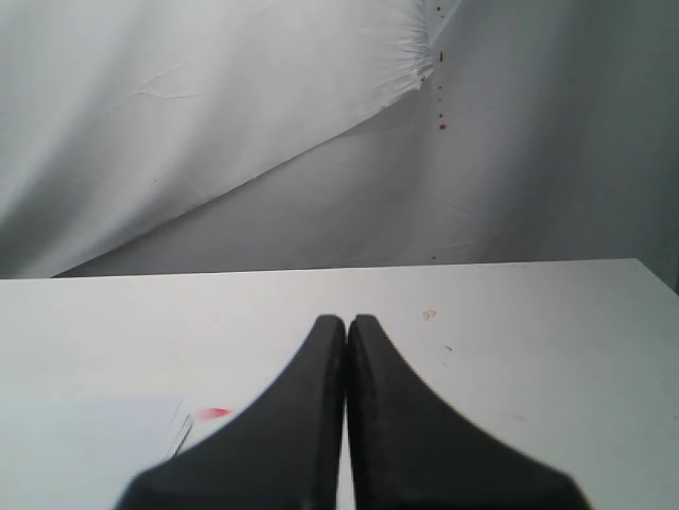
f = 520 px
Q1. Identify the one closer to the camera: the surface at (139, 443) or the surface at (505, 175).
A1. surface at (139, 443)

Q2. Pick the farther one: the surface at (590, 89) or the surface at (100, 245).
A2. surface at (100, 245)

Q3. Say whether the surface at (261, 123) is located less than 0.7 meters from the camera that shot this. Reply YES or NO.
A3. NO.

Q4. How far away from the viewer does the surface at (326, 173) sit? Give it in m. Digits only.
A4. 0.969

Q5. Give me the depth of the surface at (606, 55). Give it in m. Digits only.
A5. 0.862

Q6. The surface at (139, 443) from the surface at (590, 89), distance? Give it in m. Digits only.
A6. 0.845

